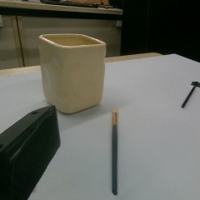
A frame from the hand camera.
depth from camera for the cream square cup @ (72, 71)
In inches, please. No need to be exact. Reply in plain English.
That's 10 in.
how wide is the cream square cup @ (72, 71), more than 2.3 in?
yes
